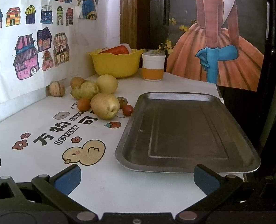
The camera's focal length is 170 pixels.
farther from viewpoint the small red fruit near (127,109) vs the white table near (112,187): the small red fruit
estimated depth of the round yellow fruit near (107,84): 452 mm
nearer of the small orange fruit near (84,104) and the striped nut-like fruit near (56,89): the small orange fruit
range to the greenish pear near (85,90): 408 mm
